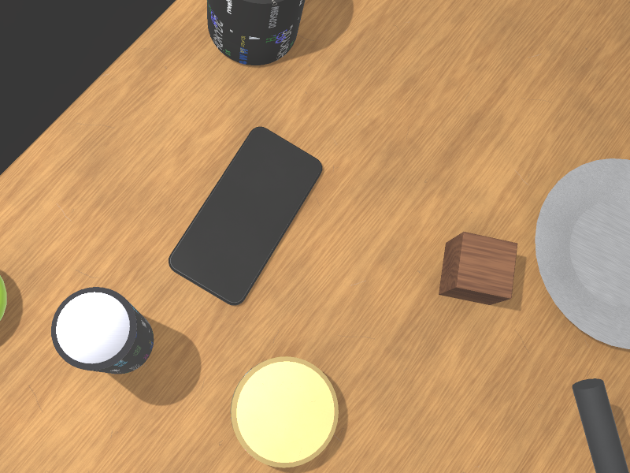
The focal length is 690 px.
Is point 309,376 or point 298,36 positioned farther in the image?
point 298,36

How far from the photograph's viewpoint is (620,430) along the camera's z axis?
23.92 inches

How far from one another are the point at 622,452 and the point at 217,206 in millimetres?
367

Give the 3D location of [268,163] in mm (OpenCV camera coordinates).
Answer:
(-41, -64, 605)

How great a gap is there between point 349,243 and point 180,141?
175mm

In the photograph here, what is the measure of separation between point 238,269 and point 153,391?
121 millimetres

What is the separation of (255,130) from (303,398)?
9.33 inches

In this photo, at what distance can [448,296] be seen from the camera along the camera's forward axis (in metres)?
0.607

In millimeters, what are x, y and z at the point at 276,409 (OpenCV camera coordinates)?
(-30, 135, 535)

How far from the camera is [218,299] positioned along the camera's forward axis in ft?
1.909

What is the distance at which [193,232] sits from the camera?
0.583 meters

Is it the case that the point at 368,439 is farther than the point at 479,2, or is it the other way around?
the point at 479,2

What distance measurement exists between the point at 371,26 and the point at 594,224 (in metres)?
0.282

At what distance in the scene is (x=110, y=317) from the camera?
1.433 feet

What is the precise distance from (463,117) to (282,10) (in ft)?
0.688

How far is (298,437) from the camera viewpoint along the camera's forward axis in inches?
20.99

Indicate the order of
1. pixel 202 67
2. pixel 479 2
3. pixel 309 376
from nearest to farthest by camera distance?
pixel 309 376 → pixel 202 67 → pixel 479 2

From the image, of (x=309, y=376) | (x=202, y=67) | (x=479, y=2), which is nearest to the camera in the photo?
(x=309, y=376)

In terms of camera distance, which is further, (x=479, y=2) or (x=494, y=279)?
(x=479, y=2)

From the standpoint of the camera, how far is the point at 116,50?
872 mm

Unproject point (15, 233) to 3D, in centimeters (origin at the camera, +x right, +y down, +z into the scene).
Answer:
(-24.9, -0.2, 57.0)

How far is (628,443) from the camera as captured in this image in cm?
60.6

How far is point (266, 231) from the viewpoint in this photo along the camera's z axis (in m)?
0.592
